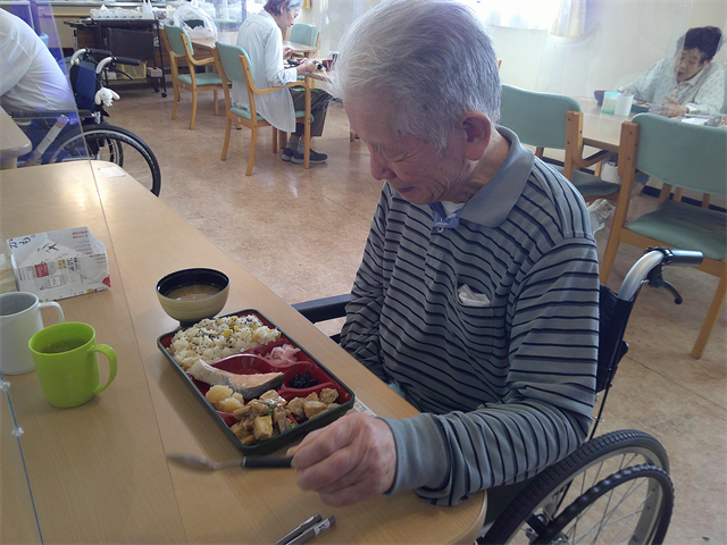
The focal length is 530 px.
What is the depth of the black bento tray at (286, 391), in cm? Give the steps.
Opposite edges: (157, 340), (354, 400)
Real size ≈ 28.3 cm
Size in pixels = √((354 - 157)² + (400 - 340)²) = 206 px
Distance from the camera = focal length · real size / size in pixels = 530 · 28.3 / 206 = 72.8 cm
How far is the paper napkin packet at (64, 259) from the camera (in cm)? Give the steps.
Opposite edges: (13, 271), (107, 254)
Real size ≈ 16.9 cm
Size in pixels = √((107 - 13)² + (271 - 254)²) = 96 px
Distance from the camera = focal length · real size / size in pixels = 530 · 16.9 / 96 = 93.3 cm
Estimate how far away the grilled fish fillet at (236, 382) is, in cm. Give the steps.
Opposite edges: (189, 372), (280, 386)
Real size ≈ 13.0 cm
Size in pixels = √((280 - 189)² + (386 - 372)²) = 92 px
Distance from the camera = focal length · real size / size in pixels = 530 · 13.0 / 92 = 74.9 cm
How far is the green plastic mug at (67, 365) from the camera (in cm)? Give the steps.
Opposite edges: (58, 323), (83, 404)
Real size ≈ 11.1 cm
Size in pixels = √((83 - 58)² + (404 - 323)²) = 85 px
Distance from the camera = focal length · real size / size in pixels = 530 · 11.1 / 85 = 69.2 cm
